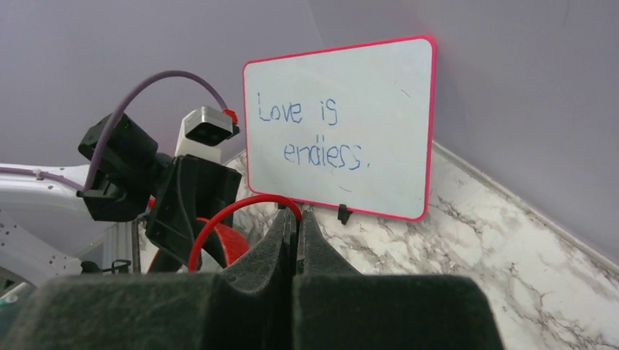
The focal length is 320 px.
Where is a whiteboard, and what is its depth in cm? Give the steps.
Position in the image: (338, 101)
Opposite edges: (332, 206), (340, 47)
Apparent size = sqrt((340 - 332)^2 + (206 - 47)^2) = 159 px
Actual size ≈ 29.6 cm
Depth = focal length * actual size / apparent size = 320 * 29.6 / 159 = 59.6 cm
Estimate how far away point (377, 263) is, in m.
0.548
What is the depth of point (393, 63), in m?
0.512
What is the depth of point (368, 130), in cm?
56.0
